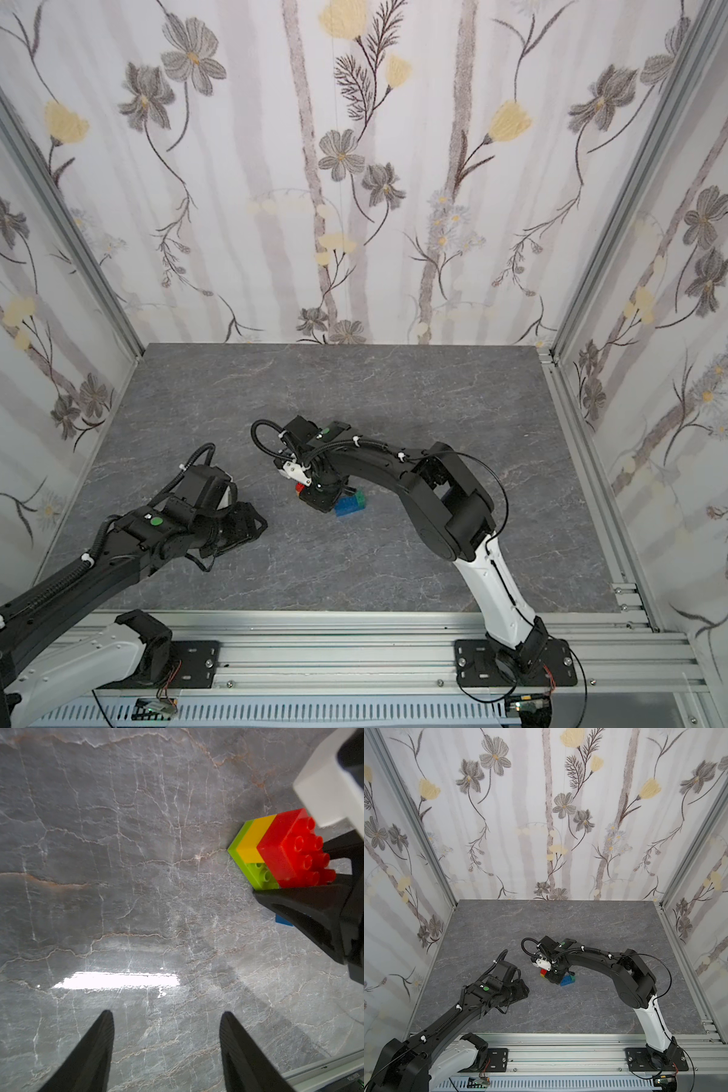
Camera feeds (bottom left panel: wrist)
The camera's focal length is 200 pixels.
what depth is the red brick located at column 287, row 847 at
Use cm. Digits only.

14.9

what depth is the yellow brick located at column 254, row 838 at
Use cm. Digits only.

16.1

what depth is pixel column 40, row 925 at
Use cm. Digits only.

11.1

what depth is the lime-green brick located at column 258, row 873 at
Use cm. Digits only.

18.2

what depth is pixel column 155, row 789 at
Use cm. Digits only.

13.5

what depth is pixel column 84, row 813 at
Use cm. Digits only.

11.4

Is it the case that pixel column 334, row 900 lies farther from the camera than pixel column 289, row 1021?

No.

